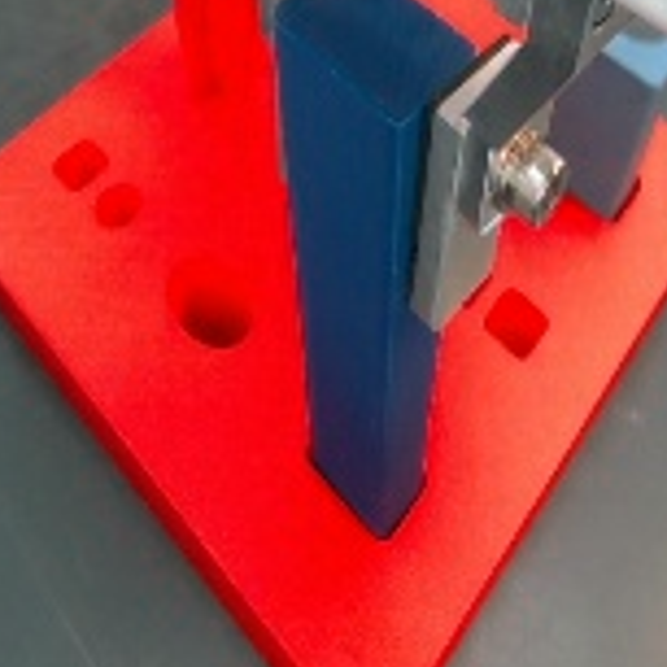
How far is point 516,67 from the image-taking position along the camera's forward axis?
11.7 cm

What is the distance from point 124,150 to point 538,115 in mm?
212

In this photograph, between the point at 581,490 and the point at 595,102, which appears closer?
the point at 595,102

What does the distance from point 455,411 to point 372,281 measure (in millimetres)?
100

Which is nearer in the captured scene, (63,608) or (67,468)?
(63,608)

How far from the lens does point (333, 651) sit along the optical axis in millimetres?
200

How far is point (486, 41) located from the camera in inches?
12.30

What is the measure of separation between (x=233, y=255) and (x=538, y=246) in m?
0.118

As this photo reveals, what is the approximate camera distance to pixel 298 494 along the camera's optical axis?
0.725ft

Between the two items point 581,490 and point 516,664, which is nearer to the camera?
point 516,664

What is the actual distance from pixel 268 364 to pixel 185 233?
0.057 metres

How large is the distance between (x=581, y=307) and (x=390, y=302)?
0.443 feet

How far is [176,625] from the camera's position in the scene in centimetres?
25.2

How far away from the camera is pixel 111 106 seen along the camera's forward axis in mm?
295

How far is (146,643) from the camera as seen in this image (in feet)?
0.817

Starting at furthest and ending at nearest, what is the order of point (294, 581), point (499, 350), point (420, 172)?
point (499, 350)
point (294, 581)
point (420, 172)

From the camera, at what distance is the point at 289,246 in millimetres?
264

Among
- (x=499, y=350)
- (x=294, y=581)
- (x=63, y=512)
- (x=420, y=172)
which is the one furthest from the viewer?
(x=63, y=512)

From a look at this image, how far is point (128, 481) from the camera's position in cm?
27.2

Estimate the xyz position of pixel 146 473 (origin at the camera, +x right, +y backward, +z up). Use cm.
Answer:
(-6.3, -22.8, -3.5)

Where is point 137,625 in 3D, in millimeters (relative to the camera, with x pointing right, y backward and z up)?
(-73, -252, -82)

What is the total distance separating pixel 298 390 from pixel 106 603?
0.320 ft

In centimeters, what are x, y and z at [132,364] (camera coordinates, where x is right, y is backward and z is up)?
(-7.1, -24.1, -0.8)
